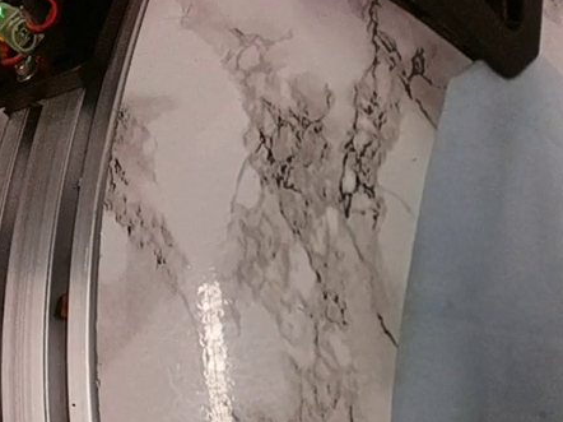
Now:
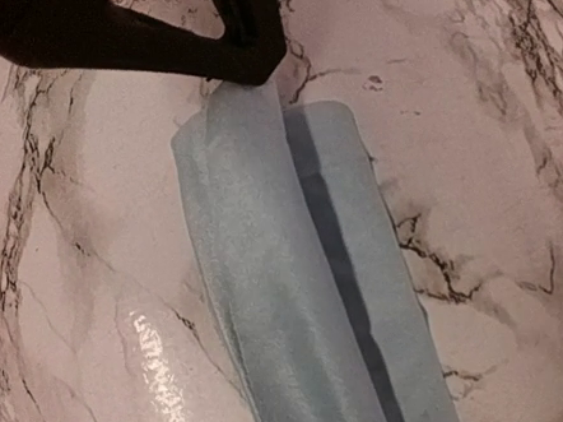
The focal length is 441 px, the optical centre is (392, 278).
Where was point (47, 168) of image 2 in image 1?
[419, 76]
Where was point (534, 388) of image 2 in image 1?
out of view
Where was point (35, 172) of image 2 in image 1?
[397, 73]
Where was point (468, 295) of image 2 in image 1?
out of view
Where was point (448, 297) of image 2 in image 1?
out of view
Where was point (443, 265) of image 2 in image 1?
out of view
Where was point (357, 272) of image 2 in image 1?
out of view
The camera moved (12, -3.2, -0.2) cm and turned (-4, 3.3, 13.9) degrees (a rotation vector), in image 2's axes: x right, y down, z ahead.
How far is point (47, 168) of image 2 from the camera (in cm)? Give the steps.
In image 1: (419, 76)
Lens distortion: too large to triangulate
Estimated depth ≈ 13.3 cm
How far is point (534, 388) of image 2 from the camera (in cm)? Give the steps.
In image 1: out of view, so can't triangulate
Estimated depth ≈ 12.3 cm
